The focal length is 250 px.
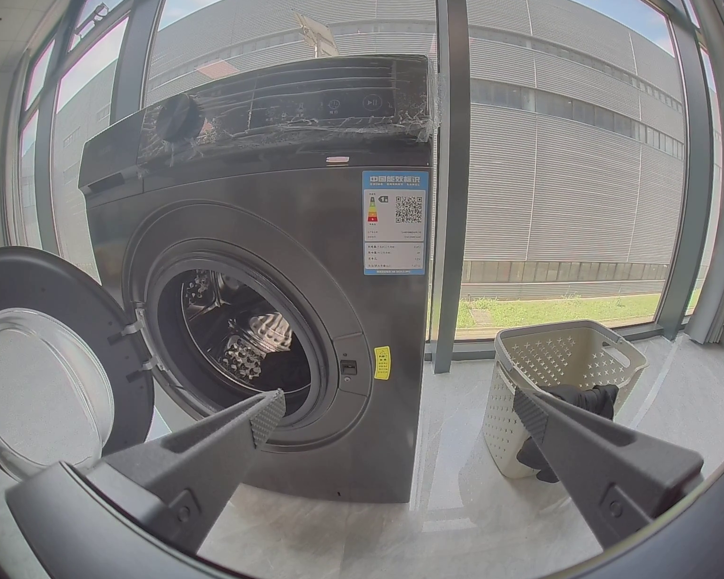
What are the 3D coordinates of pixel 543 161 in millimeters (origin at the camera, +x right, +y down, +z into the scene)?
(670, -479, 691)

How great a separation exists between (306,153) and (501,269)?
92.0 centimetres

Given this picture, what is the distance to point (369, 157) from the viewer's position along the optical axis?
222 mm

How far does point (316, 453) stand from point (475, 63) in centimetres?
120.0

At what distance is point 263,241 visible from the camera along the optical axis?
277 millimetres

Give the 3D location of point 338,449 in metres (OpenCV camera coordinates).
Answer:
(-0.049, 0.292, 0.406)

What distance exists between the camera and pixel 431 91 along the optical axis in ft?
0.619

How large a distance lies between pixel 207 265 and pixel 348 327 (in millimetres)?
202

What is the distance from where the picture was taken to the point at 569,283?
0.878 metres

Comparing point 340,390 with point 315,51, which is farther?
point 315,51

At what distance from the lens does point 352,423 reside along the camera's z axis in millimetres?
373

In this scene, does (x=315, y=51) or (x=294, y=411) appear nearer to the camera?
(x=294, y=411)

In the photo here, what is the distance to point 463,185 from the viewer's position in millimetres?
673

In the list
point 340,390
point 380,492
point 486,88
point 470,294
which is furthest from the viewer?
point 470,294

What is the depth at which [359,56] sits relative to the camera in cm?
18.7

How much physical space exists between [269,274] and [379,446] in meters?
0.335

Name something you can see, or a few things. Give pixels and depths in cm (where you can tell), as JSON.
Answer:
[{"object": "drum", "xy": [238, 342]}, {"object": "basket", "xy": [555, 361], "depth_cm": 61.2}]

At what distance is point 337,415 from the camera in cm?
37.4
